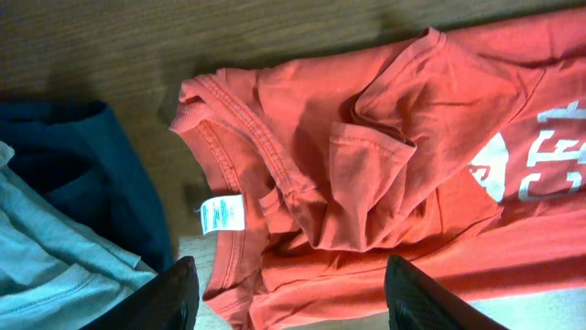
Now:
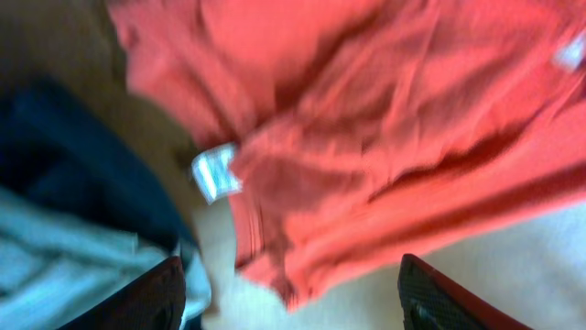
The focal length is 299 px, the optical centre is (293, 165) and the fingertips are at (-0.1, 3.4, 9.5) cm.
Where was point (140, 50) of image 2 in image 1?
[194, 107]
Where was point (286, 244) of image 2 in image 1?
[257, 285]
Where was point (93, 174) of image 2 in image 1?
[116, 193]
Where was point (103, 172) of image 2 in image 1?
[125, 194]
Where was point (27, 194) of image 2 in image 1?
[48, 198]
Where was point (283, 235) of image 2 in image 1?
[258, 276]
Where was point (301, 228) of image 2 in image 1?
[276, 276]
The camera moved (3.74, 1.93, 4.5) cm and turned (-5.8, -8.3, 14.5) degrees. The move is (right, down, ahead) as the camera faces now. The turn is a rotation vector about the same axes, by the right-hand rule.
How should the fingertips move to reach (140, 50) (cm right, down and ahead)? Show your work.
Same point in image 1: (194, 107)
Lens distortion: small
Corrected for the turn = (194, 107) rotated by (5.8, 8.3, -14.5) degrees = (224, 99)
Shift in x = 224 − 140 = 84 px
Pixels from centre = 224 − 293 = -69 px
Depth = (focal length × move right − pixels from centre × move ahead) / shift = (299 × 3.74 − (-69) × 4.5) / 84 = (1118.26 − (-310.5)) / 84 = 1428.76 / 84 = 17.0 cm
Right of the camera = (x − centre x) × depth / focal length = (140 − 293) × 17.0 / 299 = -8.7 cm
Down from the camera = (y − centre y) × depth / focal length = (50 − 165) × 17.0 / 299 = -6.5 cm
Offset = (right, down, depth) − fingertips = (-8.7, -6.5, 17.0) − (-0.1, 3.4, 9.5) = (-8.6, -9.9, 7.5) cm
Between the fingers? no
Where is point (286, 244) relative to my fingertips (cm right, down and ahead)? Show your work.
Same point in image 1: (257, 285)
Lens distortion: small
Corrected for the turn = (257, 285) rotated by (5.8, 8.3, -14.5) degrees = (327, 251)
Shift in x = 327 − 286 = 41 px
Pixels from centre = 327 − 293 = 34 px
Depth = (focal length × move right − pixels from centre × move ahead) / shift = (299 × 3.74 − 34 × 4.5) / 41 = (1118.26 − 153) / 41 = 965.26 / 41 = 23.5 cm
Right of the camera = (x − centre x) × depth / focal length = (286 − 293) × 23.5 / 299 = -0.6 cm
Down from the camera = (y − centre y) × depth / focal length = (244 − 165) × 23.5 / 299 = 6.2 cm
Offset = (right, down, depth) − fingertips = (-0.6, 6.2, 23.5) − (-0.1, 3.4, 9.5) = (-0.5, 2.8, 14.0) cm
Between the fingers? no
